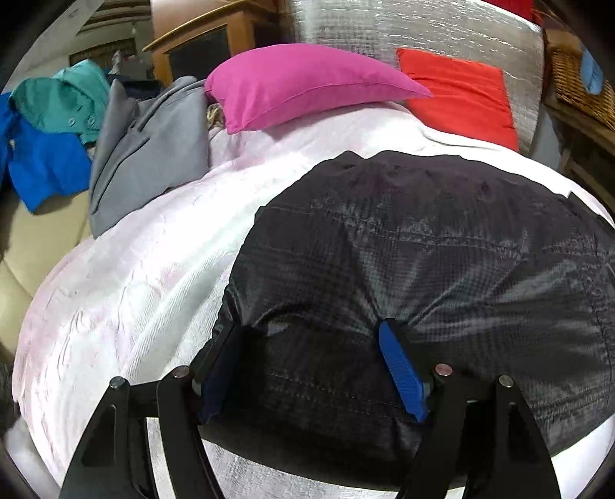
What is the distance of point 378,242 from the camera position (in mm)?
131

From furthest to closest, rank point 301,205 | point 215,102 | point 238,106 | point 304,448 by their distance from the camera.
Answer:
point 215,102 → point 238,106 → point 301,205 → point 304,448

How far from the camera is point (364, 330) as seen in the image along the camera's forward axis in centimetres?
10.9

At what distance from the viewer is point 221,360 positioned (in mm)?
82

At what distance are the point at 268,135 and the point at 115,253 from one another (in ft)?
0.998

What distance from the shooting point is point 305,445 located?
0.072 m

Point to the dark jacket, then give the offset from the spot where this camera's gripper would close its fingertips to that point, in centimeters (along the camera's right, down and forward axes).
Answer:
(423, 249), offset (6.6, -4.2, -0.8)

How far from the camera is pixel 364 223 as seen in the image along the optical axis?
0.139m

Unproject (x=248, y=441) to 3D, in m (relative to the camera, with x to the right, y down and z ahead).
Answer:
(-0.024, 0.073, 0.074)

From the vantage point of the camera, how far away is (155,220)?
0.257m

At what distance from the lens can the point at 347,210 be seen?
0.480 ft

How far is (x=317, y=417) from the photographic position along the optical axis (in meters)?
0.081

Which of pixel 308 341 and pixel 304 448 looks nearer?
pixel 304 448

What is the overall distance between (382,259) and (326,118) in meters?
0.329

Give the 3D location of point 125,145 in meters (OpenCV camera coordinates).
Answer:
(-0.337, -0.218, 0.298)

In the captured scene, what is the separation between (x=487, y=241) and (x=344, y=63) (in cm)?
32.8

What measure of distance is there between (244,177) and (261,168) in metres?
0.038

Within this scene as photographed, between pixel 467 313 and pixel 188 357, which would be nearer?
pixel 467 313
